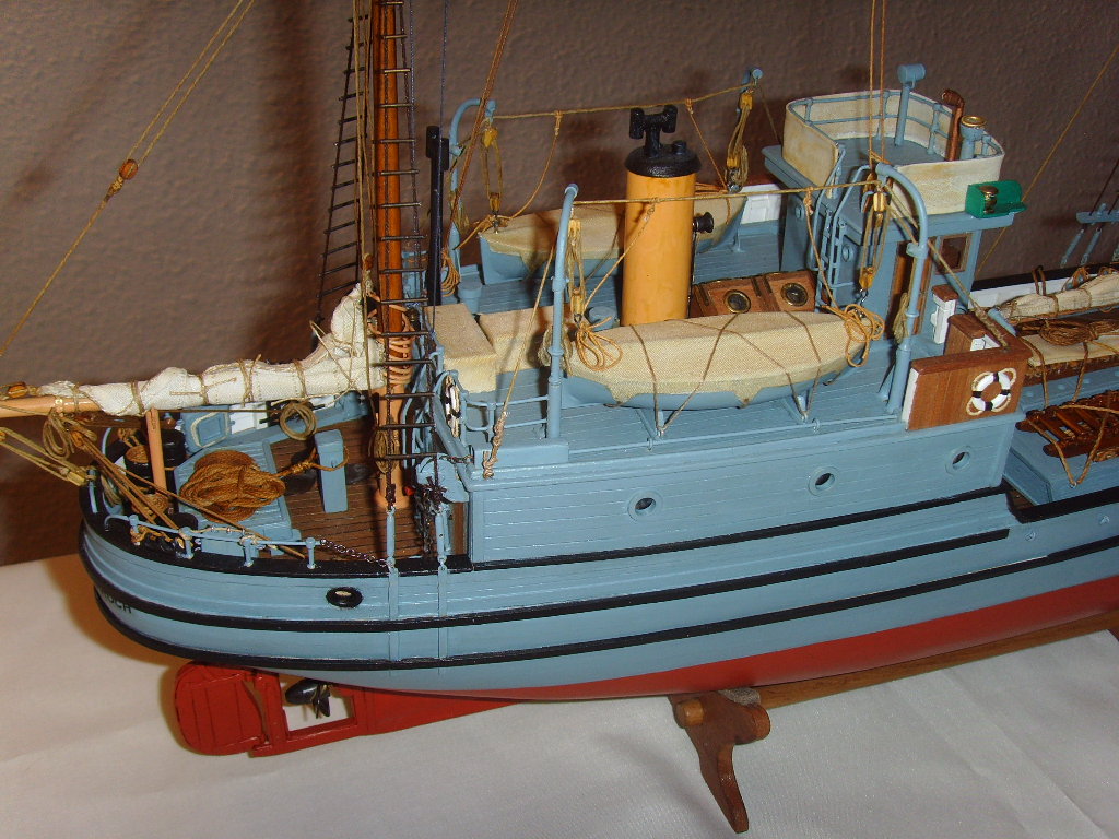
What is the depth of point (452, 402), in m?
0.451
